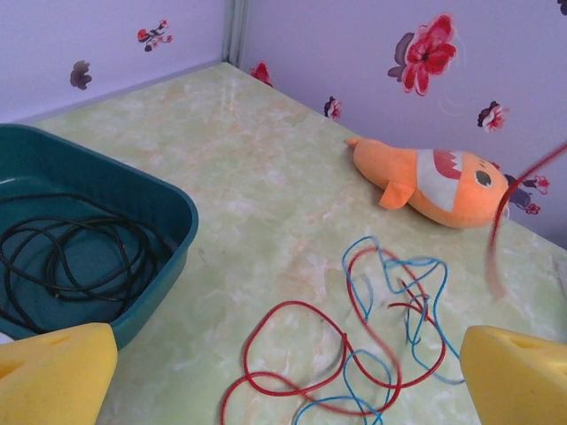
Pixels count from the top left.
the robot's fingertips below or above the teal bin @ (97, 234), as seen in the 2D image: below
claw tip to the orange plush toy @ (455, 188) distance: 0.372 m
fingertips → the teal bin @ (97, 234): 0.312 m
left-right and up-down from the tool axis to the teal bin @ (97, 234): left: 0.190 m, down: 0.115 m
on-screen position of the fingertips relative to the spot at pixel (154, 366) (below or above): above
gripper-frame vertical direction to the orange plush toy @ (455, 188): down
